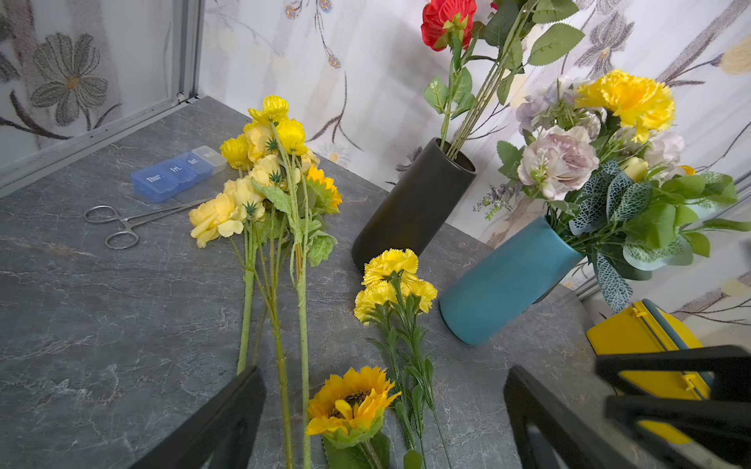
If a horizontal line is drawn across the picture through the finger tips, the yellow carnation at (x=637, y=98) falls above it.
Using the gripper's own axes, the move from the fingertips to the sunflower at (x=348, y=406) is 3 cm to the left, 14 cm down and 8 cm forward.
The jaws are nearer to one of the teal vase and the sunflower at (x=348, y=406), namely the sunflower.
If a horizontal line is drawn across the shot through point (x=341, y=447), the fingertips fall above it.
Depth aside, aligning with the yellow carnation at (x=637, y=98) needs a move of 21 cm to the right and 8 cm up.
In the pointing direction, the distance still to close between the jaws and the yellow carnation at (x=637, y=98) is 18 cm.
